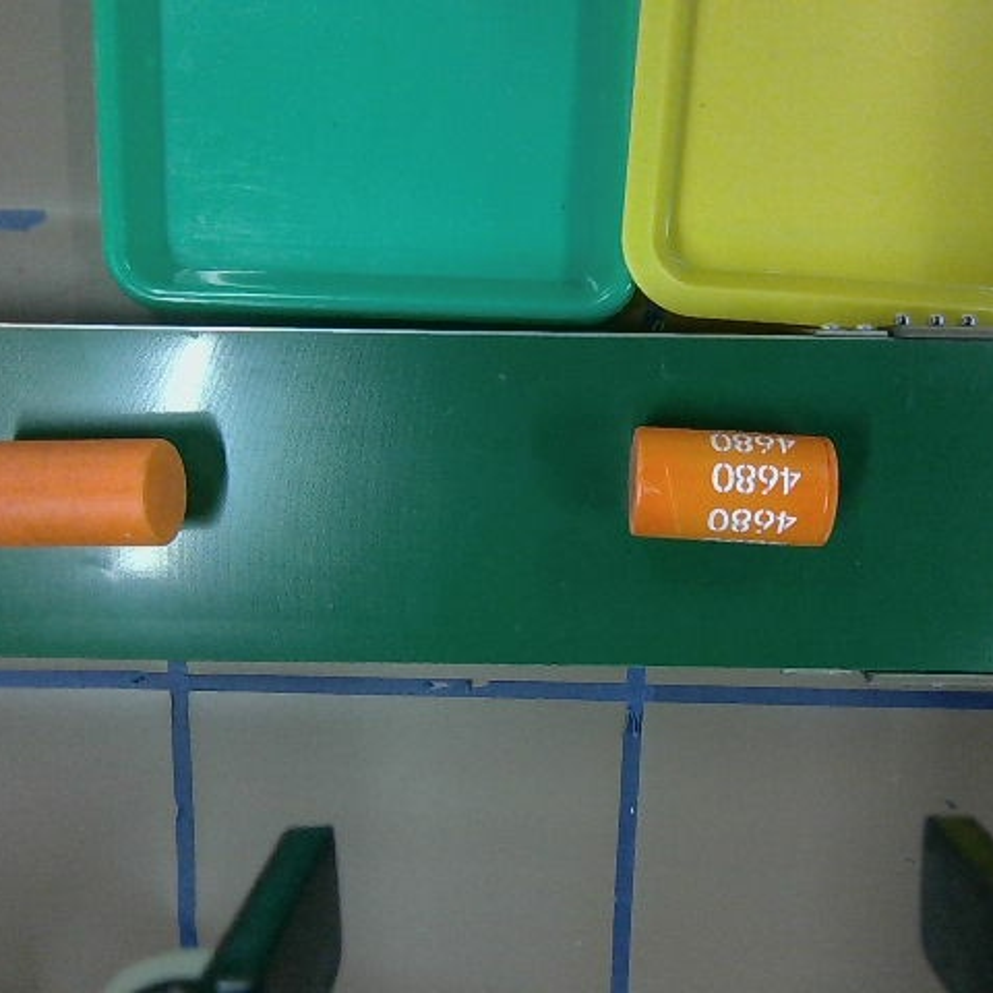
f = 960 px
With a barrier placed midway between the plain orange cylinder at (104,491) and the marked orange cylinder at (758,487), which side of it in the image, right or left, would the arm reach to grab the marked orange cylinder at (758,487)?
right
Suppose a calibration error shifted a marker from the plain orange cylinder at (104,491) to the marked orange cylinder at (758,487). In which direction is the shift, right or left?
right
